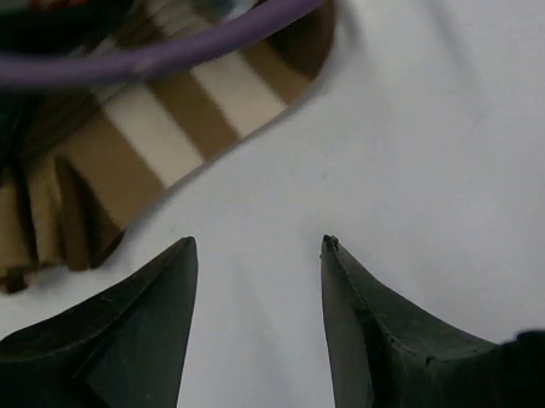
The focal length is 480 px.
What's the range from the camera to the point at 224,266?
Around 24.3 cm.
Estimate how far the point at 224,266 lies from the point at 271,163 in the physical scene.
I get 5.7 cm.
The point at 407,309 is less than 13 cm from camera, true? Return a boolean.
true
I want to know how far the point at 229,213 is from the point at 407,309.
Roughly 15.6 cm.
